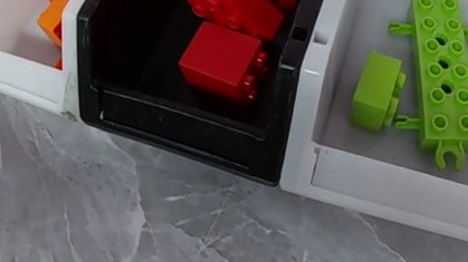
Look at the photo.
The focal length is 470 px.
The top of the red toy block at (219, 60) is 3.6 cm above the table.
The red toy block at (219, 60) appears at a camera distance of 26.0 cm.
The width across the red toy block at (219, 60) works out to 4.6 cm.
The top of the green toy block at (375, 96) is 3.6 cm above the table.
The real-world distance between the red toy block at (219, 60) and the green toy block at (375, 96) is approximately 8.7 cm.
